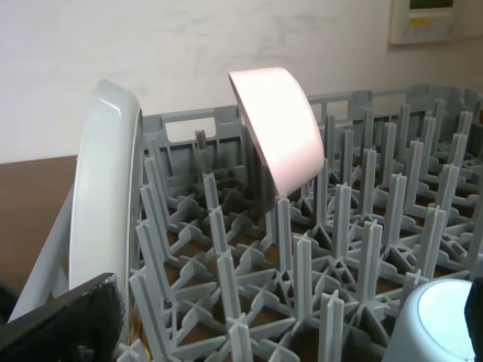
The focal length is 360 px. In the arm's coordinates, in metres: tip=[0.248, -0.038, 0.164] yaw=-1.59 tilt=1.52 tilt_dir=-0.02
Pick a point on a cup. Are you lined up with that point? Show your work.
Cup: at (437, 318)
Where the gripper would land if lowered straight down: below the image
Error right in the image: about 0.069 m
Error up in the image: about 0.050 m
Image right, in the arm's axes = (cos(yaw), sin(yaw)) = (cos(-1.59), sin(-1.59)) = (-0.019, -1.000)
Image up, in the arm's axes = (-sin(yaw), cos(yaw)) = (1.000, -0.019)
Move = error right * image right + error up * image up = 0.069 * (-0.019, -1.000) + 0.050 * (1.000, -0.019) = (0.049, -0.070) m
Goal = tip + move = (0.248, -0.038) + (0.049, -0.070) = (0.297, -0.108) m
Distance to move = sqrt(0.049^2 + (-0.070)^2) = 0.085 m
Lined up (within 0.02 m)? 0.085 >= 0.02, so no
